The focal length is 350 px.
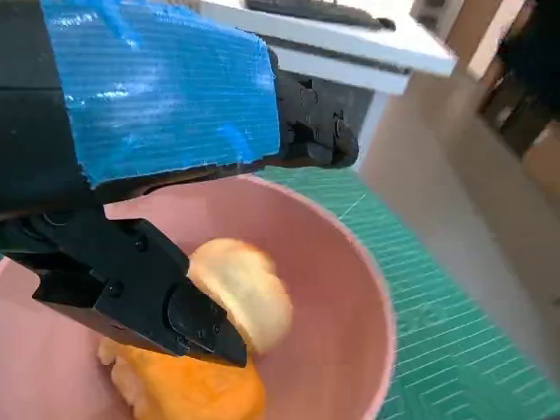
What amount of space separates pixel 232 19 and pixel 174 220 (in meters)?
0.810

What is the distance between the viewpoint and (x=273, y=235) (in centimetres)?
26.7

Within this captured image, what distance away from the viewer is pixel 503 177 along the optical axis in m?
2.332

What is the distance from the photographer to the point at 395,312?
1.001 ft

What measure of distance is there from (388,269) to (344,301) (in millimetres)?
134

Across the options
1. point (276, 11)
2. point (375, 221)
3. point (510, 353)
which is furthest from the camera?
point (276, 11)

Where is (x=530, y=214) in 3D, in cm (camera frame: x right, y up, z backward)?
(146.2, -2.9, -201.5)

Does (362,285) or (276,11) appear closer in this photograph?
(362,285)

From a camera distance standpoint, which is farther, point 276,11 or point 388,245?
point 276,11

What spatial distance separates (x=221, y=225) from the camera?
269 mm

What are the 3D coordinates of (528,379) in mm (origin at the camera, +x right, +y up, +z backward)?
(200, -136, -276)

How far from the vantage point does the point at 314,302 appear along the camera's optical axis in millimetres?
248

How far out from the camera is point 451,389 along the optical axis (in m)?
0.257

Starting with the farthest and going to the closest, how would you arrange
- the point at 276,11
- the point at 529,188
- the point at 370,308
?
the point at 529,188 → the point at 276,11 → the point at 370,308

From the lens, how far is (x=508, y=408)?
0.254 metres

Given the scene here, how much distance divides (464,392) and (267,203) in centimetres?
20.5

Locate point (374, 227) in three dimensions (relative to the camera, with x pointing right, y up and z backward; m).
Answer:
(0.108, -0.020, -0.397)

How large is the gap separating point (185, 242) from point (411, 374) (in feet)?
0.649

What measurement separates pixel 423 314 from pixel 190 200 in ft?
0.742

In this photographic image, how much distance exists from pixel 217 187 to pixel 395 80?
3.017 ft

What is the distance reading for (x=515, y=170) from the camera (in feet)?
7.863

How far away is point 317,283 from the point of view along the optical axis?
25.0 centimetres

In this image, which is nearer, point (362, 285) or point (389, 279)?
point (362, 285)
